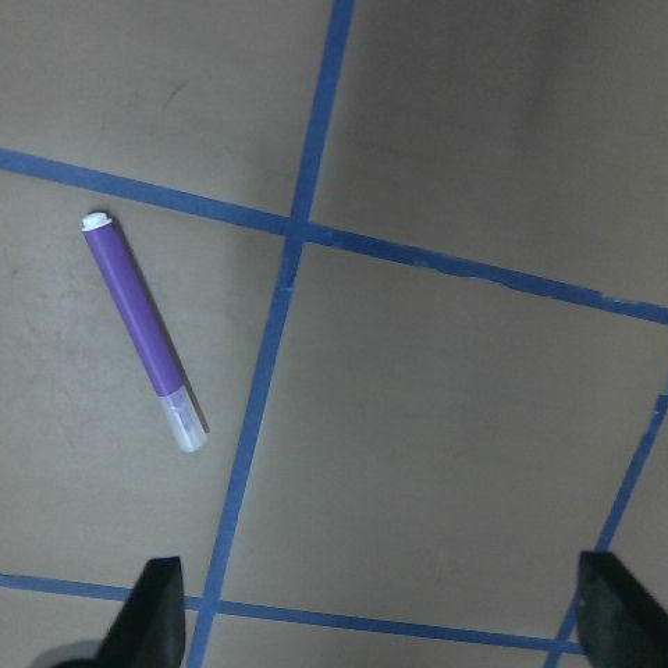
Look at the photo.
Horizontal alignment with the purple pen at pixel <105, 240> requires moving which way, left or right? left
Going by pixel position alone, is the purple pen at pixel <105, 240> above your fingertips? yes
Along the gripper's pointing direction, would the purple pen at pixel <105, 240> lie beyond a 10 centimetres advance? yes
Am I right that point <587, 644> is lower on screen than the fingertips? yes
